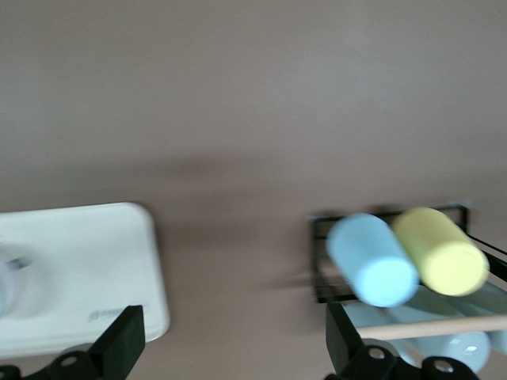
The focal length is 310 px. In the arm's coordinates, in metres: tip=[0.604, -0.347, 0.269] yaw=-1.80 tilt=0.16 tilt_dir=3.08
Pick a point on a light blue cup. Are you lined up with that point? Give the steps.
Light blue cup: at (365, 249)
Spot straight below the gripper: (243, 191)
Gap right in the image ≈ 0.127 m
Gap up in the image ≈ -0.035 m
Image right, in the arm's axes = (cos(yaw), sin(yaw)) = (cos(-1.80), sin(-1.80)) = (-0.227, -0.974)
Image up, in the arm's axes = (-sin(yaw), cos(yaw)) = (0.974, -0.227)
Move = gap right * image right + gap up * image up = 0.127 * (-0.227, -0.974) + (-0.035) * (0.974, -0.227) = (-0.063, -0.116) m
Goal = tip + move = (0.604, -0.347) + (-0.063, -0.116) = (0.541, -0.463) m
Length of the move = sqrt((-0.063)^2 + (-0.116)^2) = 0.132 m
Lined up (within 0.02 m)? 0.132 >= 0.02, so no
